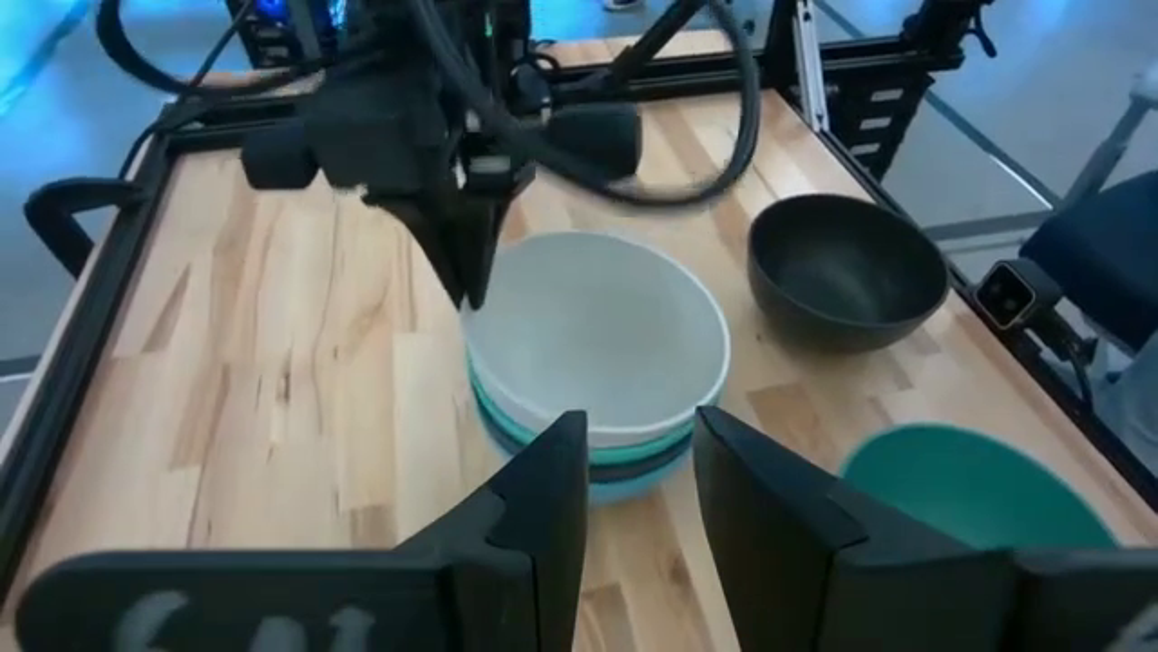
If the white bowl at (x=597, y=332) were picked up and set down at the black bowl at (x=845, y=265), it would have traveled across the image to the right.
Carrying the white bowl at (x=597, y=332) to the teal bowl at (x=934, y=469) means a horizontal move to the right in the frame.
Toward the white bowl at (x=597, y=332), the teal bowl at (x=934, y=469) must move in the image in this vertical direction: up.
The vertical direction in the picture that takes the teal bowl at (x=934, y=469) to the black bowl at (x=845, y=265) is up.
